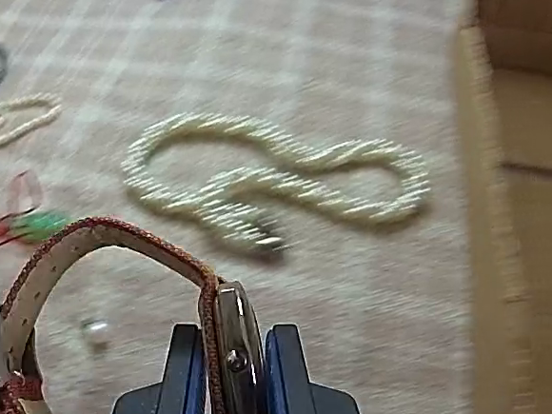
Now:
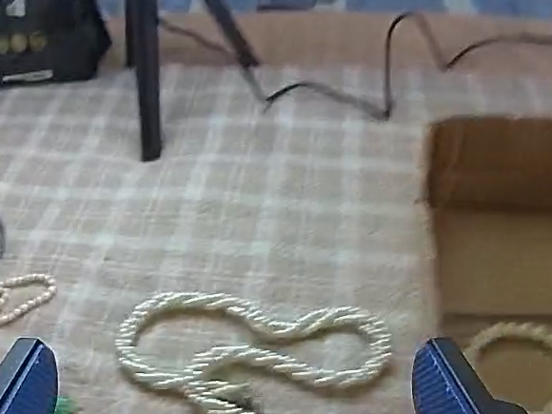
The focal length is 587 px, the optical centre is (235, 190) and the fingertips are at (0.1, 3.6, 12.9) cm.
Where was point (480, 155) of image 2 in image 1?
[520, 9]
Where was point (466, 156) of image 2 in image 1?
[507, 7]
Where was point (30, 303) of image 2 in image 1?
[29, 124]
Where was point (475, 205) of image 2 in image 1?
[509, 65]
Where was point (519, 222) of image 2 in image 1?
out of view
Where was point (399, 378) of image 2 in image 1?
[435, 218]
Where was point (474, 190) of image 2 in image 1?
[509, 50]
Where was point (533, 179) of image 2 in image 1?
out of view
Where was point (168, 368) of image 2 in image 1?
[180, 190]
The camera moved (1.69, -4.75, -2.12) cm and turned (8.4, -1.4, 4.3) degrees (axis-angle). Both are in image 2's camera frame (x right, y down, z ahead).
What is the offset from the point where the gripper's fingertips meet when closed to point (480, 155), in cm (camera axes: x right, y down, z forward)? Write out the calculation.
Same point in image 1: (520, 9)
Lens distortion: too large to triangulate
Depth by eye ≈ 30.5 cm
Right of the camera ≈ 13.6 cm
Down from the camera ≈ -2.0 cm
From the fingertips = (right, down, depth) - fingertips = (13.6, -2.0, 30.5) - (0.1, 3.6, 12.9) = (13.5, -5.6, 17.6) cm
Between the fingers? no
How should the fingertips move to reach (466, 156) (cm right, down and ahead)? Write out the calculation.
Same point in image 1: (507, 7)
Lens distortion: too large to triangulate
Depth by eye ≈ 30.7 cm
Right of the camera ≈ 12.8 cm
Down from the camera ≈ -1.9 cm
From the fingertips = (right, down, depth) - fingertips = (12.8, -1.9, 30.7) - (0.1, 3.6, 12.9) = (12.7, -5.5, 17.8) cm
Between the fingers? no
